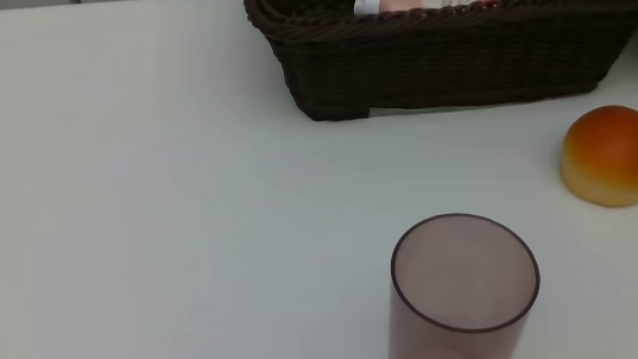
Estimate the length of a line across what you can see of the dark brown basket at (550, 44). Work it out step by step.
True size ≈ 25.2 cm
Edges: (254, 26), (637, 26)
Size in the image = 637 - 254 = 383 px
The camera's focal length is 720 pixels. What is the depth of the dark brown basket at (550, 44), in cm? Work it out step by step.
Depth = focal length × true size / size in the image = 720 × 25.2 / 383 = 47.4 cm
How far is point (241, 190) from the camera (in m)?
0.494
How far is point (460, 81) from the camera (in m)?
0.517
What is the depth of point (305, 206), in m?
0.485
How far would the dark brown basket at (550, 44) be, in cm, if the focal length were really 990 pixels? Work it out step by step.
Depth = focal length × true size / size in the image = 990 × 25.2 / 383 = 65.1 cm
